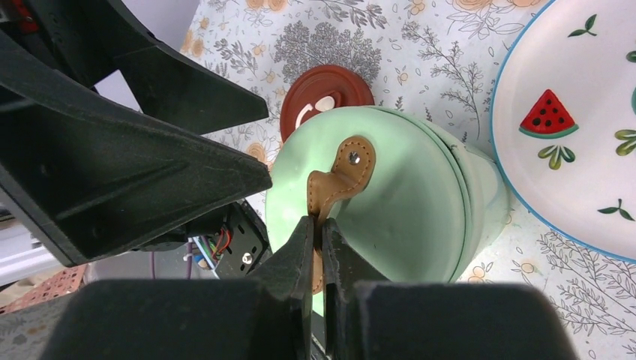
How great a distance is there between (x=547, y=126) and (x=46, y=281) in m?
0.984

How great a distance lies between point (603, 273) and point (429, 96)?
19.0 cm

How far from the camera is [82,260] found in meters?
0.126

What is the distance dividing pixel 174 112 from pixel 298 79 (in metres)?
0.186

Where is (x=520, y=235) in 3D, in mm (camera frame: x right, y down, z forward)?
(160, 41, 258)

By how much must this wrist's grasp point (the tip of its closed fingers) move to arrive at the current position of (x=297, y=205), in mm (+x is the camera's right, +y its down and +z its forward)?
(-11, -7, 11)

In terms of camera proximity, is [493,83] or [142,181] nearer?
[142,181]

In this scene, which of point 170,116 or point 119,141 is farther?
point 170,116

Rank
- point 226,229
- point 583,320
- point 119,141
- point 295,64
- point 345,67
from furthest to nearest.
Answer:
point 226,229 → point 295,64 → point 345,67 → point 583,320 → point 119,141

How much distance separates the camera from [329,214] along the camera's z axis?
139mm

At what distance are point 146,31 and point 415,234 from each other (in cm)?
18.8

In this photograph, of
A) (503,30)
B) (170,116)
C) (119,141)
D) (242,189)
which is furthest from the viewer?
(503,30)

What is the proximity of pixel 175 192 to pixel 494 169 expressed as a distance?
22.1cm

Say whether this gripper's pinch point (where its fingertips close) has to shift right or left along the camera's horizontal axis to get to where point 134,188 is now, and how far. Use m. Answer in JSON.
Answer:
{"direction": "left", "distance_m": 0.073}

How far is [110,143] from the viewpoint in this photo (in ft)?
0.388

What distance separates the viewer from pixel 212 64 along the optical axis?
48.5cm

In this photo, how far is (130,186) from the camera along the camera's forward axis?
0.412ft

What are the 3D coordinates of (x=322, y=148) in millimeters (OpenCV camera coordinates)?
(1, -17, 153)

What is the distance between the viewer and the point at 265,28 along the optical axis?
0.421 metres

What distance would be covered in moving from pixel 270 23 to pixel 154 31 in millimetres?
254

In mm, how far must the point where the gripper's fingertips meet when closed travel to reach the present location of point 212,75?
119

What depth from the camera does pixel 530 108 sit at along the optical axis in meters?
0.246

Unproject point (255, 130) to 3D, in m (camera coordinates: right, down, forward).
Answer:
(-0.087, -0.070, 0.432)

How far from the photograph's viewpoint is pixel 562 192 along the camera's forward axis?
236 millimetres

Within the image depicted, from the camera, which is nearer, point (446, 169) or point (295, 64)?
point (446, 169)

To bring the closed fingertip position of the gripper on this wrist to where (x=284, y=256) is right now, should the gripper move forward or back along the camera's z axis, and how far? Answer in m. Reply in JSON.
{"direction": "back", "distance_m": 0.055}

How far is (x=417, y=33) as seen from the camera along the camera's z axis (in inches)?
12.02
